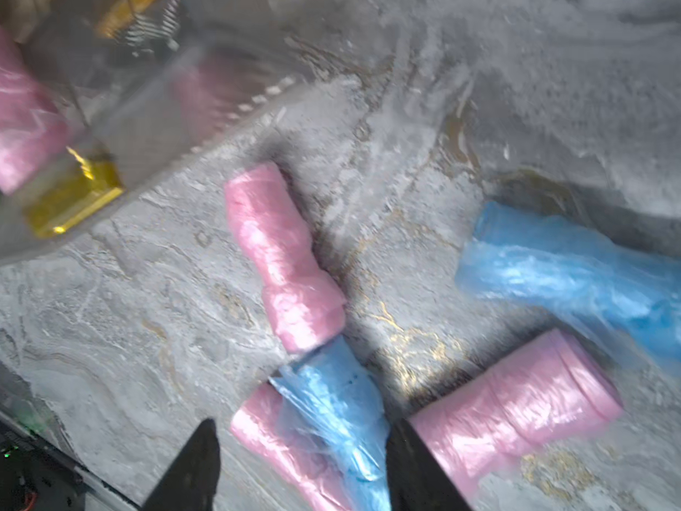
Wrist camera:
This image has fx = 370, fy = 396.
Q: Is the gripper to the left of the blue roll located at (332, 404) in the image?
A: Yes.
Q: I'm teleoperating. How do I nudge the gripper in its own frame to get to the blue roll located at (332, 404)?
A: Right by 1.3 cm, down by 8.1 cm, forward by 7.9 cm.
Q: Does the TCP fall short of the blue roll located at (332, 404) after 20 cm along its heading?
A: No.
